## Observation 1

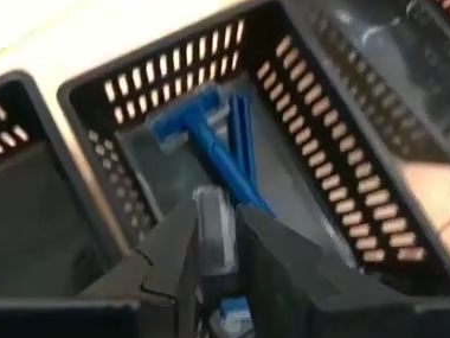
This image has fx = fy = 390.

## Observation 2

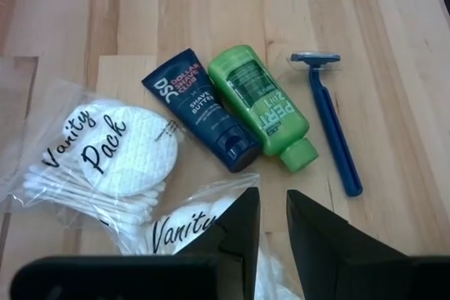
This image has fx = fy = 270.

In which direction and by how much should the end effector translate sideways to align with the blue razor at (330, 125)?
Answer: It's 5.0 cm to the right.
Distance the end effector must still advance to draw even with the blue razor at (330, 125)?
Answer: 9.7 cm or so.
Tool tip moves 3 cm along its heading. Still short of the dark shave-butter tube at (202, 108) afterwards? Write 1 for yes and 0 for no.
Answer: 1
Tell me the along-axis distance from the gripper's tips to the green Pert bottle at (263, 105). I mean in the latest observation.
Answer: Approx. 8.3 cm.
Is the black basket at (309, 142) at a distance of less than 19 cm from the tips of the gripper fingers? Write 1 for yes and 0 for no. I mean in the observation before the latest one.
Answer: 1
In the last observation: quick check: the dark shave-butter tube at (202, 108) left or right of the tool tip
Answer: Looks like left.
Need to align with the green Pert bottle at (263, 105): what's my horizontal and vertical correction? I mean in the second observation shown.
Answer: Correction is 0.1 cm to the left and 2.3 cm up.
